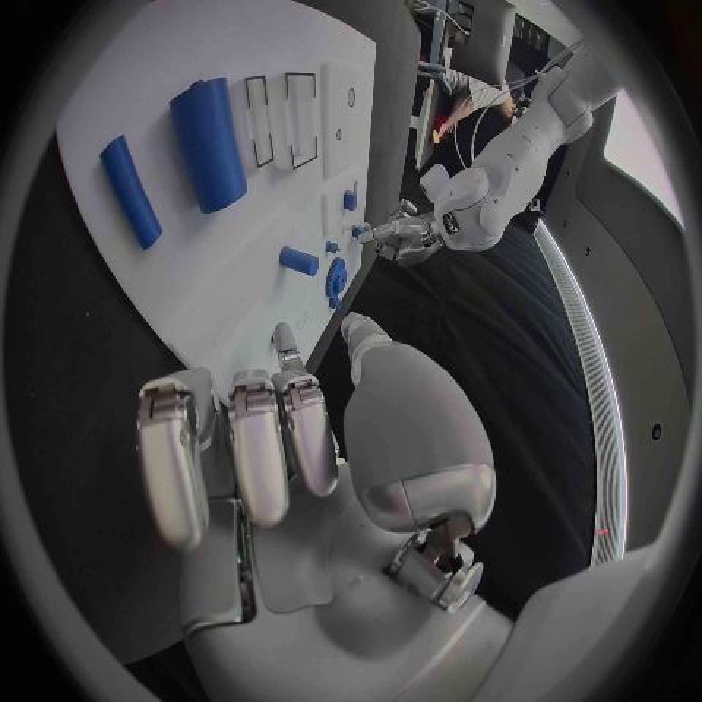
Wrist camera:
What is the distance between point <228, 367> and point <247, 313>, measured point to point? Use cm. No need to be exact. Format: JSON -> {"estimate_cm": 4}
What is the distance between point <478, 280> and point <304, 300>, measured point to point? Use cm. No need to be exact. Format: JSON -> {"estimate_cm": 124}
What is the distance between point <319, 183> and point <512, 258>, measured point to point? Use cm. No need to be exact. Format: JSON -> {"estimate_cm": 197}
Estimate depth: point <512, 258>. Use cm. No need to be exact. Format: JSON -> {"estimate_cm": 132}
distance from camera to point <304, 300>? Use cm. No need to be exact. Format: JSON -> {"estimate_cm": 27}
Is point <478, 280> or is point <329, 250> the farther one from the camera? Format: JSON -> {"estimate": "point <478, 280>"}
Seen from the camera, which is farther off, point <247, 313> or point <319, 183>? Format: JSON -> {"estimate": "point <319, 183>"}
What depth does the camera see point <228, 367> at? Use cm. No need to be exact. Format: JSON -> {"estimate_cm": 16}
